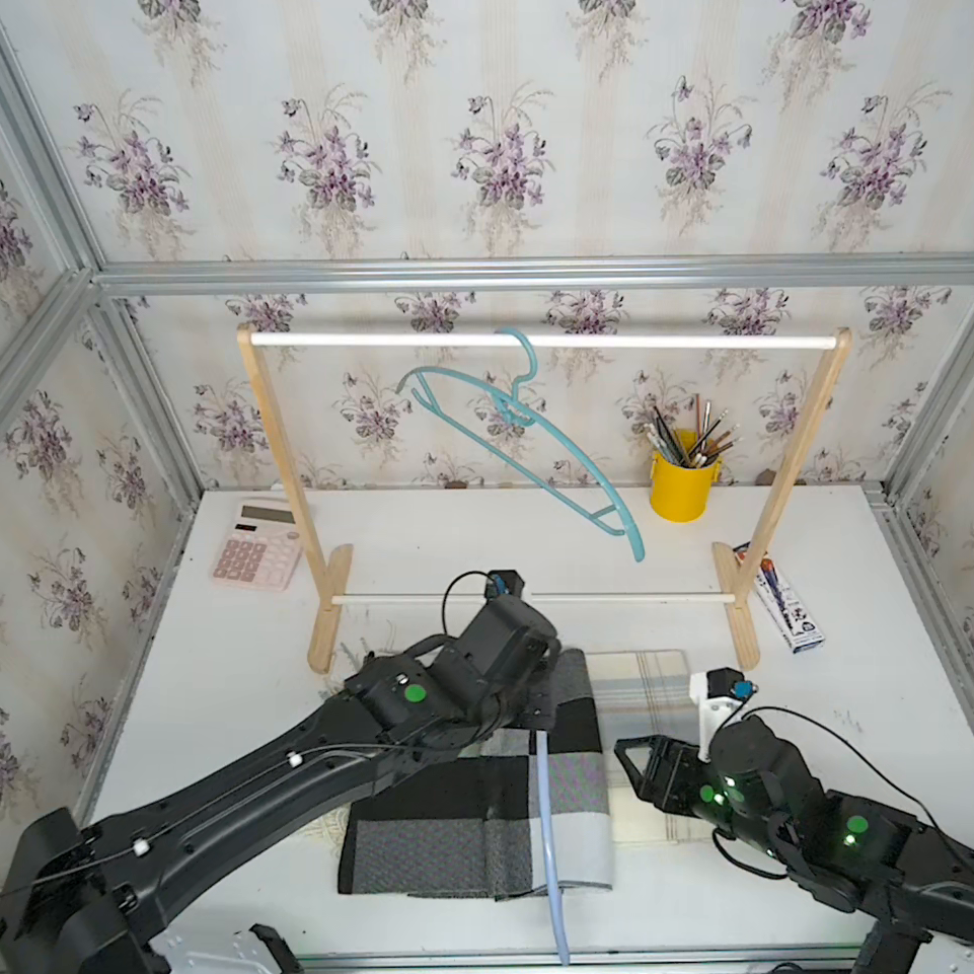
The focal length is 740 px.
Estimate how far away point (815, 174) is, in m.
0.905
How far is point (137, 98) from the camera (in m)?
0.828
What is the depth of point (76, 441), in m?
0.962
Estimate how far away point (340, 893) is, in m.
0.817
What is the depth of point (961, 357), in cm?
106.8
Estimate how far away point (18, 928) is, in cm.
42.7
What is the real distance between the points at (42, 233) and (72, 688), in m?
0.563
